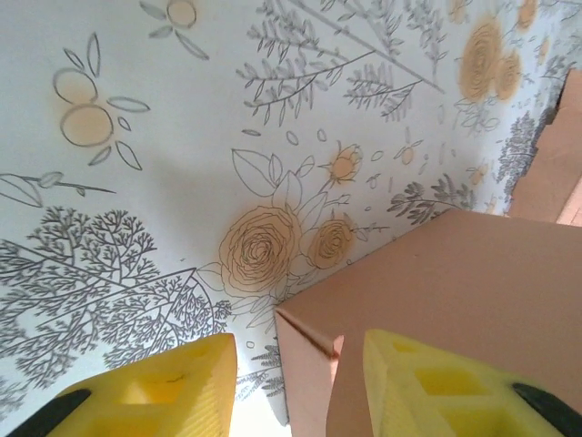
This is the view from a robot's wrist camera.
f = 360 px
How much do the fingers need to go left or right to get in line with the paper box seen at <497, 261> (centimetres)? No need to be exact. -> right by 9
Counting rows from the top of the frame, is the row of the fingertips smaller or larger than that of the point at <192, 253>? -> Larger
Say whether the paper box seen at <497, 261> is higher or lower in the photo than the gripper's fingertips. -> Higher
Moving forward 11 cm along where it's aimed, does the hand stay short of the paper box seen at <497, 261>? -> No
